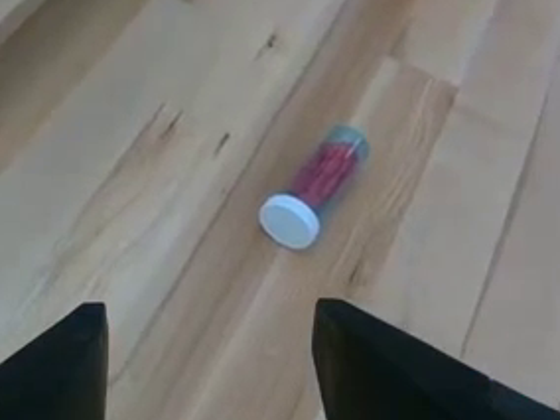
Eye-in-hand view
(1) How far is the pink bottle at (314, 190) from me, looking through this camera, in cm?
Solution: approximately 29.7 cm
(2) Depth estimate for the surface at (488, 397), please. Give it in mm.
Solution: approximately 75 mm
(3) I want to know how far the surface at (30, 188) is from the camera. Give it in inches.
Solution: approximately 11.1 in
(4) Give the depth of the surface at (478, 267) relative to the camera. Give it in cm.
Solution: approximately 31.9 cm
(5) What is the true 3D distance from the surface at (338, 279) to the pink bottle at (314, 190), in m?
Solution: approximately 0.041 m
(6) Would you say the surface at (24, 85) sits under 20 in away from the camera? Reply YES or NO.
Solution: YES
